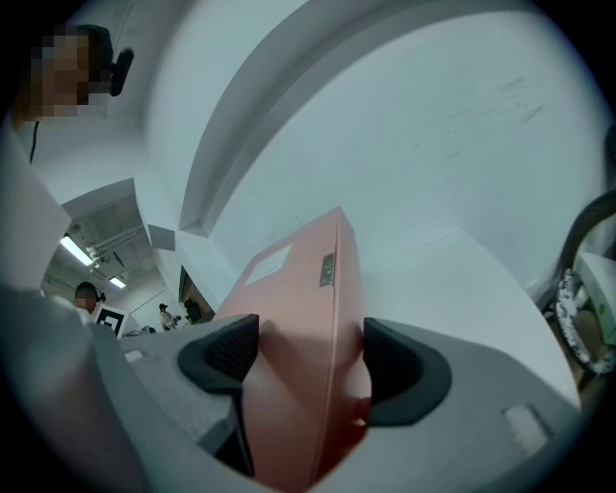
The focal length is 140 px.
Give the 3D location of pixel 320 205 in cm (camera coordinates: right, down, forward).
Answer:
(4.2, -13.7, 49.3)

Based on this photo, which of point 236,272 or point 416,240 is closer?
point 416,240

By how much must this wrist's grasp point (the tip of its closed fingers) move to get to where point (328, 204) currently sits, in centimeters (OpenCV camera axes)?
(7.4, -19.0, 37.4)

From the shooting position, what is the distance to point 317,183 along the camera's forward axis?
469 mm

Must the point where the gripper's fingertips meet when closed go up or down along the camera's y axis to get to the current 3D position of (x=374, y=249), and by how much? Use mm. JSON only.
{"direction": "up", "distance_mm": 36}

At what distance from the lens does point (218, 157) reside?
1.853 ft

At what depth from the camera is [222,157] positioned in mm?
585

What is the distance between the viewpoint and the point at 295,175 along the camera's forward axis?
493 mm

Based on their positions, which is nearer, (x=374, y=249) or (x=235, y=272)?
(x=374, y=249)

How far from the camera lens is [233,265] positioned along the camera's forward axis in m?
0.95

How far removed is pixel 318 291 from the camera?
101mm

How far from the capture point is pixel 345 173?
0.42 metres

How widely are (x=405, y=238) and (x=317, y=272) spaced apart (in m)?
0.42

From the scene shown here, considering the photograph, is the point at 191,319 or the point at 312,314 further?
the point at 191,319

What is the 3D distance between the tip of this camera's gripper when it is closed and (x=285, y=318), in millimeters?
13

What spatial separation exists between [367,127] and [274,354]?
0.51 m

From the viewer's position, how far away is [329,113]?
35.6 cm

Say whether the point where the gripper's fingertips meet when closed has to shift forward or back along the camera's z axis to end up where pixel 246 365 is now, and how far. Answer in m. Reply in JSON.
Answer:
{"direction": "back", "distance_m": 0.036}

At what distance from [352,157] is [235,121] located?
48.6cm

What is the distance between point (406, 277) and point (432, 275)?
6.9cm

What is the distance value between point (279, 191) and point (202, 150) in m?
0.39

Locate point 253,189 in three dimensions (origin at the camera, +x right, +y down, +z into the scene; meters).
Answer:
(-0.247, -0.250, 0.605)

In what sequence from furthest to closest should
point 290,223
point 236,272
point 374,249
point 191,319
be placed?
point 191,319, point 236,272, point 290,223, point 374,249

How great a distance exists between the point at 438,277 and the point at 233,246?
967mm

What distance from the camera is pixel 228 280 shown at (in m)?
0.99

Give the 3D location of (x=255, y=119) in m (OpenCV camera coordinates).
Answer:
(-0.217, -0.508, 0.463)

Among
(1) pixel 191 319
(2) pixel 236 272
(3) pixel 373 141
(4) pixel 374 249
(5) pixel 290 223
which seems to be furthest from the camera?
(1) pixel 191 319
